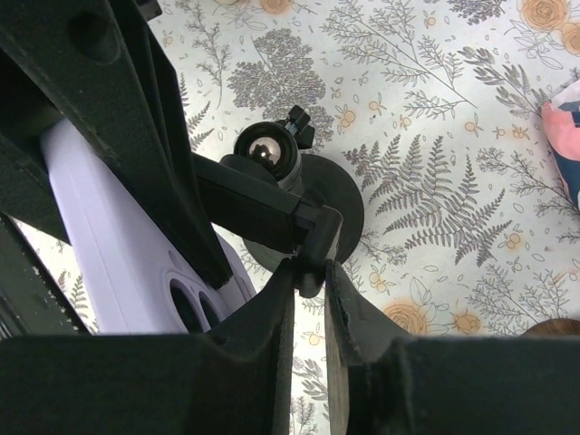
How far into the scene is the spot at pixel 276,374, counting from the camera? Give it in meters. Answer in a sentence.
From the viewpoint of this photo, the spot at pixel 276,374 is 0.072 m away.
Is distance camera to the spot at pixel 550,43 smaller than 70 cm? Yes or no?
yes
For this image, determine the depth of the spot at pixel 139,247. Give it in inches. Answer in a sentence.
The range from the camera to the spot at pixel 139,247 is 3.3 in.
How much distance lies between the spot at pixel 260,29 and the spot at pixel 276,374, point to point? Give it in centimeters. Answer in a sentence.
The actual distance between the spot at pixel 260,29 and the spot at pixel 276,374 is close to 38.5 cm.
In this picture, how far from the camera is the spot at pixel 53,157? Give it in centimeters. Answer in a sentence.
In camera coordinates, the spot at pixel 53,157 has a depth of 9.0 cm.
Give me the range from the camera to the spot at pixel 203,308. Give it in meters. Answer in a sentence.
The spot at pixel 203,308 is at a depth of 0.109 m.
